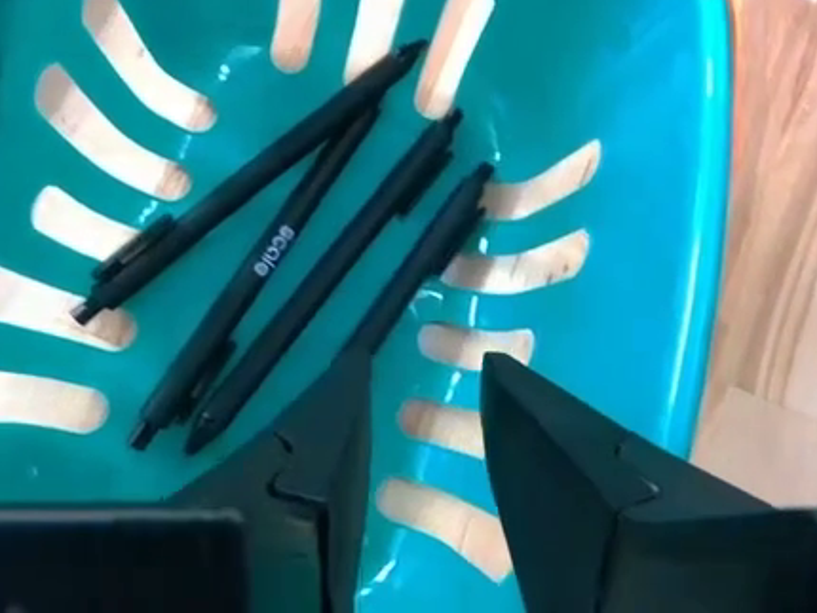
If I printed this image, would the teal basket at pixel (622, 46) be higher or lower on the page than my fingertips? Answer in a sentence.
The teal basket at pixel (622, 46) is higher in the image.
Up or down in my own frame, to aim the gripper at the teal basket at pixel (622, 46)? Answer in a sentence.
In the gripper frame, pointing straight at the teal basket at pixel (622, 46) requires the gripper to move up.
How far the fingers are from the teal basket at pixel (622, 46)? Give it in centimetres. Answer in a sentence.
The teal basket at pixel (622, 46) lies roughly 9.9 cm from the fingertips.
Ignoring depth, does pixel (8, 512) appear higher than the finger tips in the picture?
No.
